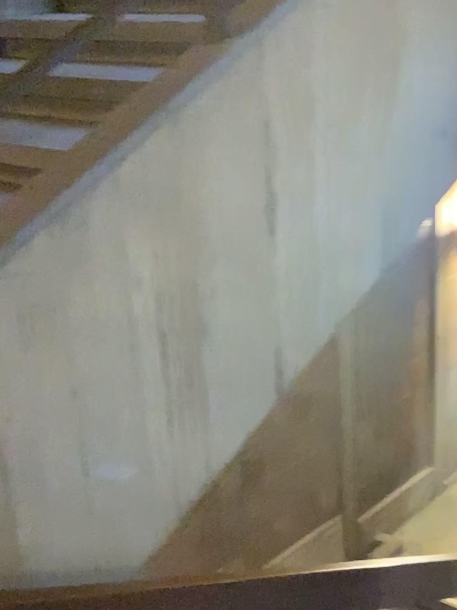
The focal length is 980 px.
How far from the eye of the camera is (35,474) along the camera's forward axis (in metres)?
1.78

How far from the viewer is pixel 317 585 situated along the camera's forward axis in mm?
2268

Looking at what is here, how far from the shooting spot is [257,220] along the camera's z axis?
2125 millimetres

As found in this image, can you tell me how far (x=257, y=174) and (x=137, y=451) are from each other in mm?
631

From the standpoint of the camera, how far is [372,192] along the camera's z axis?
2424 millimetres

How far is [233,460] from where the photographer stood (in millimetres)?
2252

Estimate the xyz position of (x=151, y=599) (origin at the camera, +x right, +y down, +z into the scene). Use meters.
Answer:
(-0.14, 0.54, 1.80)

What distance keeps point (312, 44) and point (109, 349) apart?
0.80 meters

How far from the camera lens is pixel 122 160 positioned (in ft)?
5.89

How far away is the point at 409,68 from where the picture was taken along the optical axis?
251 cm

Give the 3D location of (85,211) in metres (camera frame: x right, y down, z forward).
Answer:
(-0.25, -0.17, 1.77)

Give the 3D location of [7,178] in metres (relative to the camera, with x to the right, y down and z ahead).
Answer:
(-0.61, -0.35, 2.81)

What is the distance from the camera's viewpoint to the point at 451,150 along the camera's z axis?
107 inches

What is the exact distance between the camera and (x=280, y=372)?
90.9 inches
